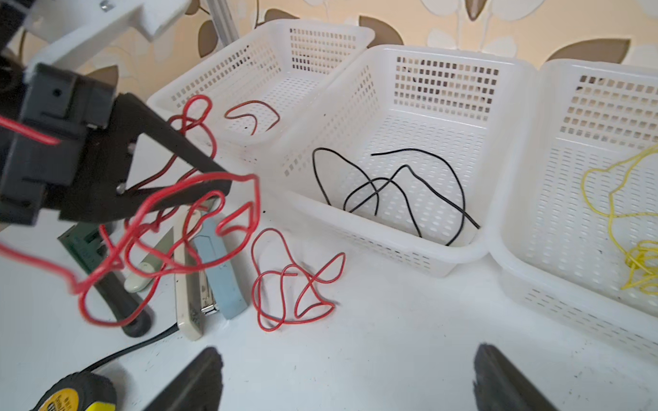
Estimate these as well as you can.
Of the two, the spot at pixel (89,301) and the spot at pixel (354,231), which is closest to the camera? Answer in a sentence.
For the spot at pixel (89,301) versus the spot at pixel (354,231), closer to the camera is the spot at pixel (354,231).

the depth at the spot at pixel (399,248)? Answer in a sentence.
The spot at pixel (399,248) is at a depth of 27.7 cm.

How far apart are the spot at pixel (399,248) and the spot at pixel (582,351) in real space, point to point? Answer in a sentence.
In the real scene, the spot at pixel (399,248) and the spot at pixel (582,351) are separated by 20.0 cm, point to point.

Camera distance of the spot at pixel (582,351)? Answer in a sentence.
The distance from the camera to the spot at pixel (582,351) is 29.5 cm.

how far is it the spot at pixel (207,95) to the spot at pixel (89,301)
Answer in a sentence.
The straight-line distance between the spot at pixel (207,95) and the spot at pixel (89,301) is 35.3 cm.

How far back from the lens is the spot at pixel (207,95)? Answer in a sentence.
From the lens, the spot at pixel (207,95) is about 59.4 cm away.

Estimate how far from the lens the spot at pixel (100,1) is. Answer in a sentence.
The spot at pixel (100,1) lies at roughly 17.3 cm from the camera.

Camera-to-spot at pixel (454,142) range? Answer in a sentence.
Along the camera's viewing axis, the spot at pixel (454,142) is 49.3 cm out.

